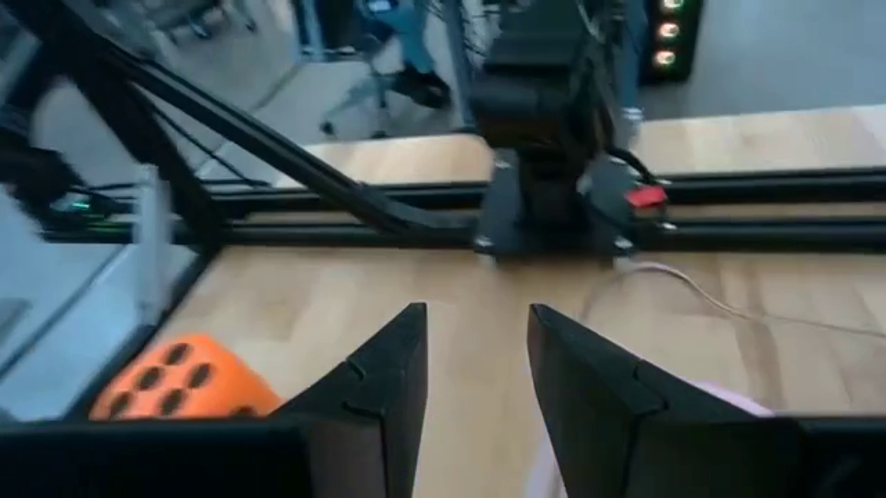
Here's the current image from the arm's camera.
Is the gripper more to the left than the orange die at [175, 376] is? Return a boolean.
False
